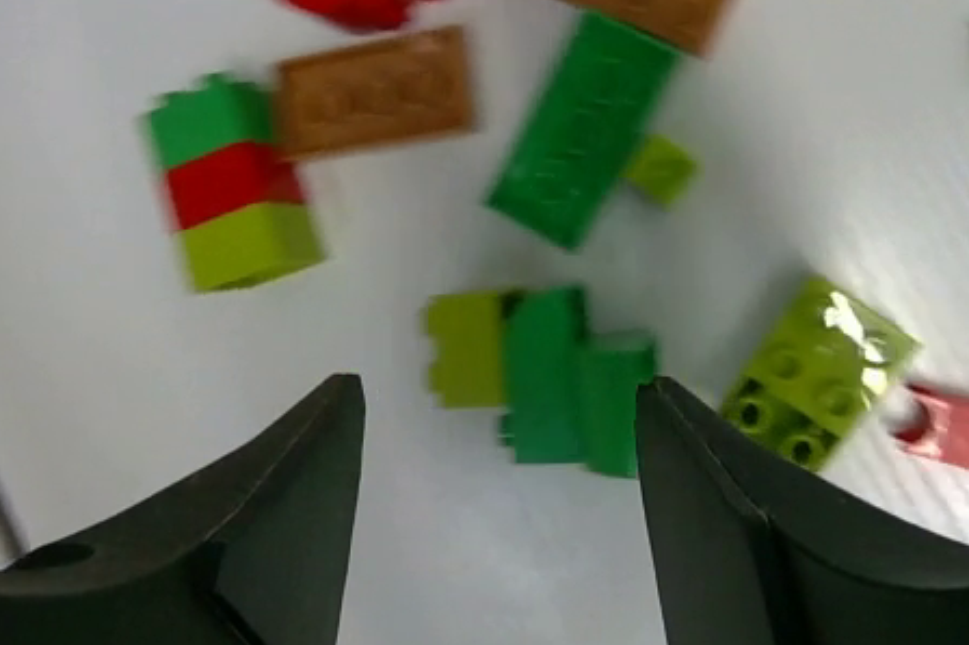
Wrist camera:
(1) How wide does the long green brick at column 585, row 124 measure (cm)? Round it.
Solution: 3 centimetres.
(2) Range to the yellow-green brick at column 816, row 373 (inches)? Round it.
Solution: 9 inches.
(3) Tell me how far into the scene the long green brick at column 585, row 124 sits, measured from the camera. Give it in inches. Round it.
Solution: 10 inches.
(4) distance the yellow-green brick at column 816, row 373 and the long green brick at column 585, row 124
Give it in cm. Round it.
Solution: 9 centimetres.
